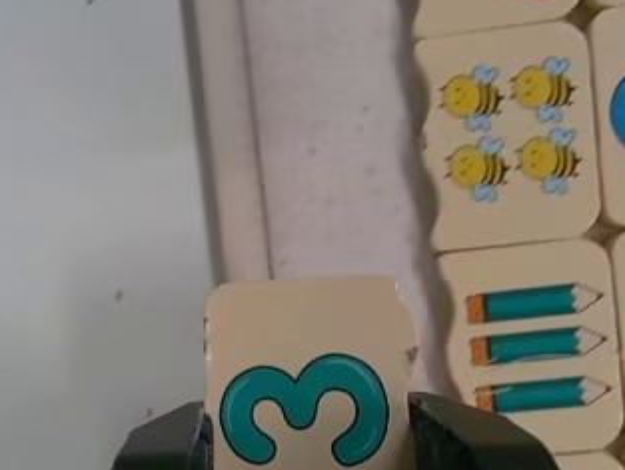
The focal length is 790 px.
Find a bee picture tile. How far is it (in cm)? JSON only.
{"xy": [508, 133], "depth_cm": 13.0}
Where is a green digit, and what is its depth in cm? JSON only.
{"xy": [336, 373], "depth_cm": 9.7}
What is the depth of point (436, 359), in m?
0.135
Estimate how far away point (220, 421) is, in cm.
9.8
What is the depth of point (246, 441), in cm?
9.7
